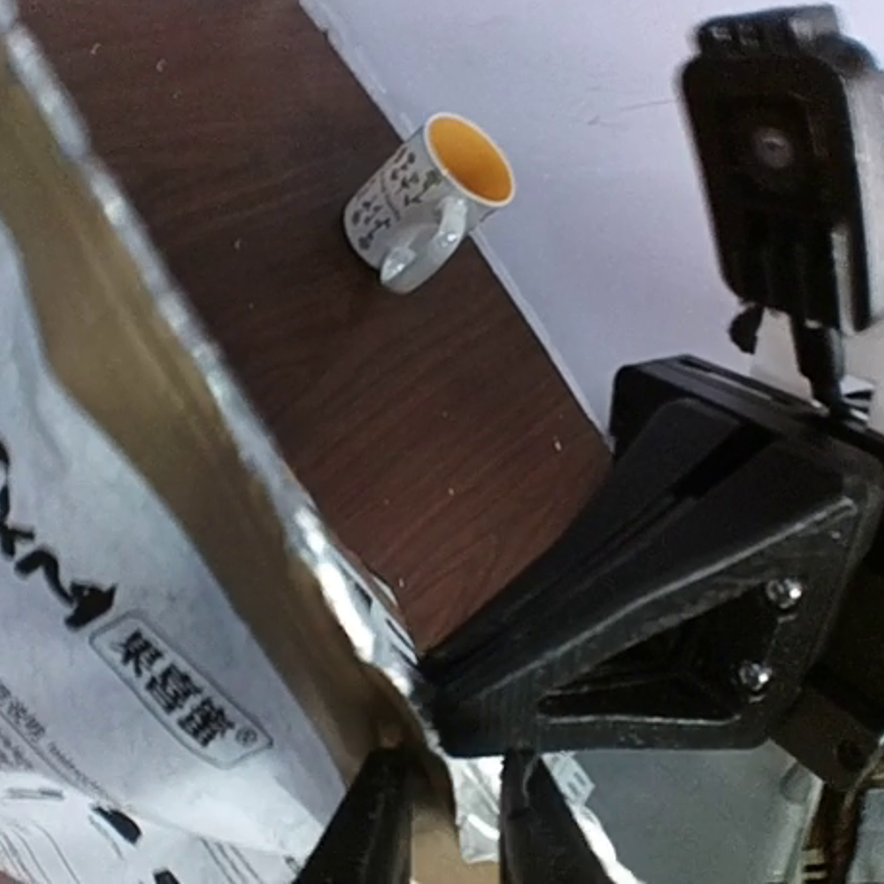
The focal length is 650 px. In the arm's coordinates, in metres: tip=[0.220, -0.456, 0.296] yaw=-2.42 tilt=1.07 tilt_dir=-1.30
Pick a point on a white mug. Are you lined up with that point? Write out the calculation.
White mug: pixel (402, 203)
Going straight down, the gripper lands at: (339, 768)
Gap right in the image ≈ 0.107 m
Gap up in the image ≈ 0.372 m
Image right, in the arm's axes = (cos(yaw), sin(yaw)) = (cos(-2.42), sin(-2.42)) = (-0.751, -0.661)
Image up, in the arm's axes = (-sin(yaw), cos(yaw)) = (0.661, -0.751)
Move = gap right · image right + gap up · image up = 0.107 · (-0.751, -0.661) + 0.372 · (0.661, -0.751) = (0.166, -0.350) m
Target = tip + move = (0.220, -0.456) + (0.166, -0.350) = (0.386, -0.806) m
Length of the move = √(0.166² + (-0.350)²) = 0.387 m
Lined up (within 0.02 m)? 0.387 ≥ 0.02, so no
